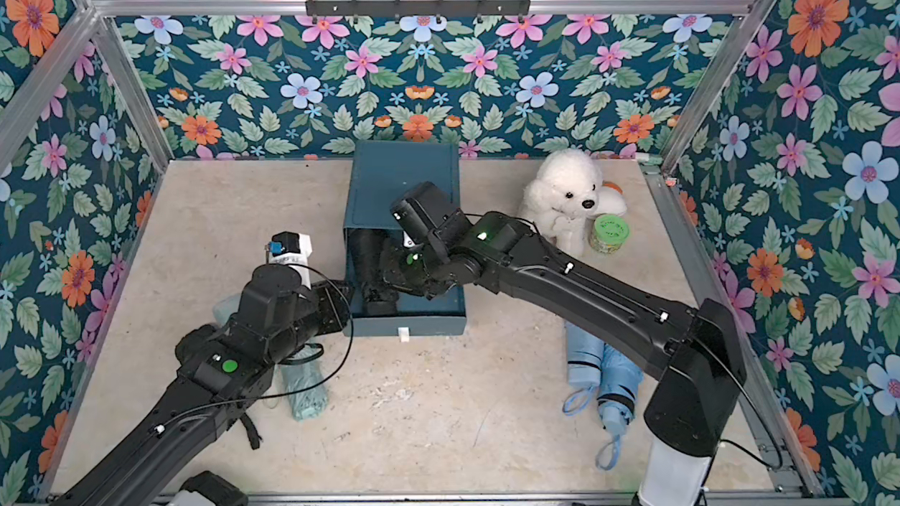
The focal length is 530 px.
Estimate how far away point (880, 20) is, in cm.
72.9
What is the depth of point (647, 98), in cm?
114.0
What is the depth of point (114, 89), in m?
1.06
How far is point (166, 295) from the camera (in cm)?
101.2
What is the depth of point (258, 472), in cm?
81.6
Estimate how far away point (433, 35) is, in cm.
102.0
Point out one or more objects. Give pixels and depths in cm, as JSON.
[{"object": "orange white toy", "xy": [611, 201], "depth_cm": 109.3}]
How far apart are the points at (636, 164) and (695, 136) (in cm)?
13.2
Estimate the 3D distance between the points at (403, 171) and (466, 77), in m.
0.32
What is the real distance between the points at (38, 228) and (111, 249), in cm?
22.2
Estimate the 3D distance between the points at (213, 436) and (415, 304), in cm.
37.9
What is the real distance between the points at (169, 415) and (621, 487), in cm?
67.5
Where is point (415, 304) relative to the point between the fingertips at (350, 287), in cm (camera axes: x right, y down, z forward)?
9.9, 3.3, 4.0
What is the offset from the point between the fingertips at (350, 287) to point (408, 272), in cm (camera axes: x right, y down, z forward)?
8.4, -3.3, -8.7
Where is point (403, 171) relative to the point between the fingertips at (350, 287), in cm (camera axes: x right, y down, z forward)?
8.3, -18.1, 10.7
